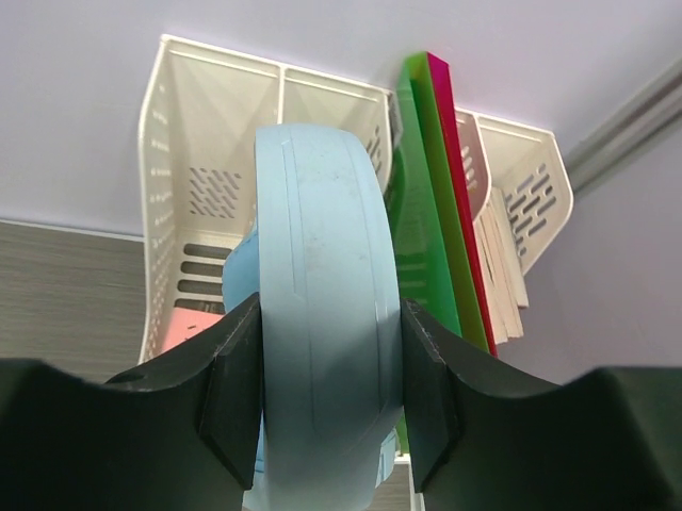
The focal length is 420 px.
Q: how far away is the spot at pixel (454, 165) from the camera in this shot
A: The spot at pixel (454, 165) sits about 9.4 inches away.
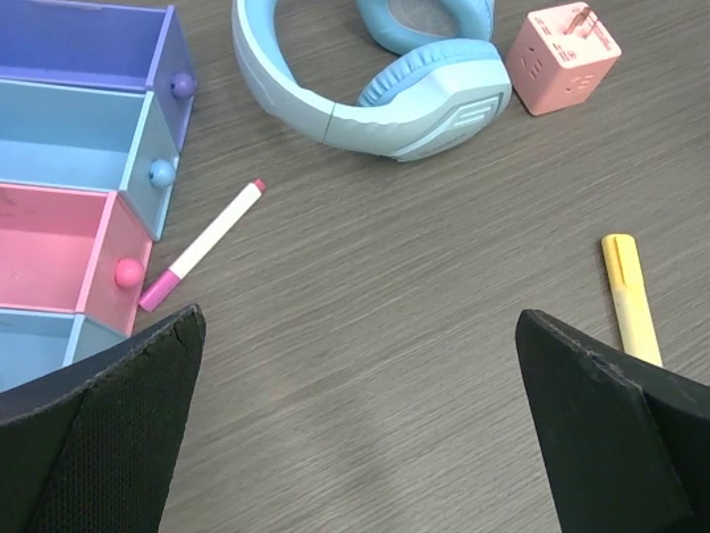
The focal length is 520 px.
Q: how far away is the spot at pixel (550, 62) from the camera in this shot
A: The spot at pixel (550, 62) sits about 15.3 inches away.
